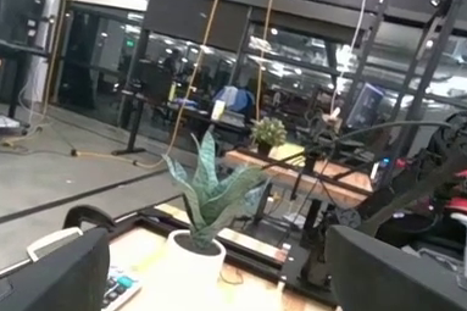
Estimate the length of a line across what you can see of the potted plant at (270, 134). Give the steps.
Actual span ≈ 21.5 cm
Endpoints: (255, 142), (285, 127)
Span in the image = sqrt((285 - 255)^2 + (142 - 127)^2) = 34 px
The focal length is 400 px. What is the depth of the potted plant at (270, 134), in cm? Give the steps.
Distance from the camera = focal length * actual span / span in the image = 400 * 21.5 / 34 = 252.9 cm
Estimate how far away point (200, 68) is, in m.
4.642
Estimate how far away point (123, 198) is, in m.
3.814
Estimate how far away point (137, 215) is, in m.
0.857
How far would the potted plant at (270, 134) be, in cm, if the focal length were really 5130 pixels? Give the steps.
Distance from the camera = focal length * actual span / span in the image = 5130 * 21.5 / 34 = 3244.0 cm
